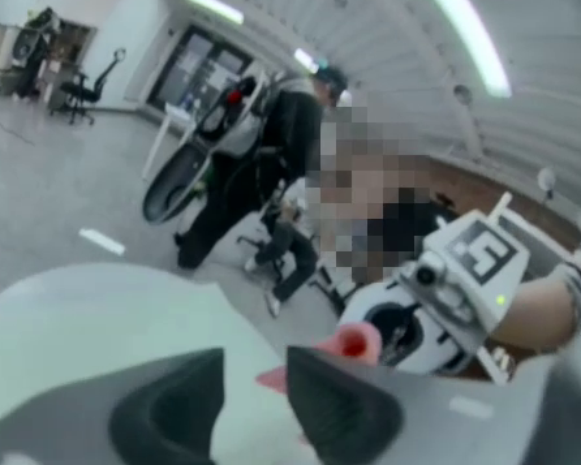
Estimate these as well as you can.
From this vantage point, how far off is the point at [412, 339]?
14.1 centimeters

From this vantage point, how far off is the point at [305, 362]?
7.6 centimeters

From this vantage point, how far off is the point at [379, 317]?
16.7 centimeters

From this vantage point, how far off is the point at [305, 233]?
168.7 centimeters

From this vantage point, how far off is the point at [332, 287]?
280.3 centimeters

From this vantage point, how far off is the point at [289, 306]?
178.8 centimeters

